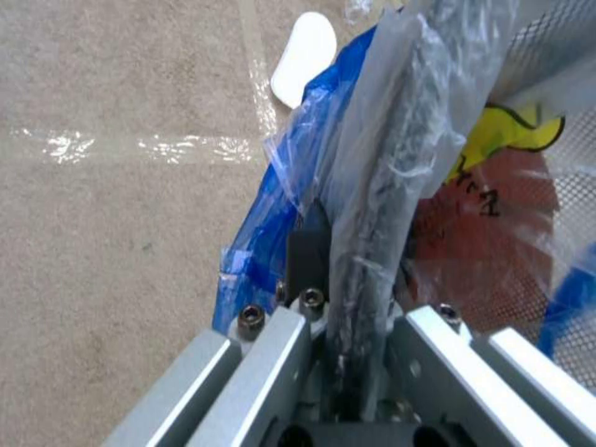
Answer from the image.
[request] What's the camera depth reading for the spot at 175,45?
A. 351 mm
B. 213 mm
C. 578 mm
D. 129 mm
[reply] C. 578 mm
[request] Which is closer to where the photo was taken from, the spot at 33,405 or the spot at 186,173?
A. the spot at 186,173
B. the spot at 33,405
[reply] B. the spot at 33,405
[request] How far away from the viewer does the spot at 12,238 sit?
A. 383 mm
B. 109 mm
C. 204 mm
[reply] A. 383 mm
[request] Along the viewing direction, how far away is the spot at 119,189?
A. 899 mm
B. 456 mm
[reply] B. 456 mm
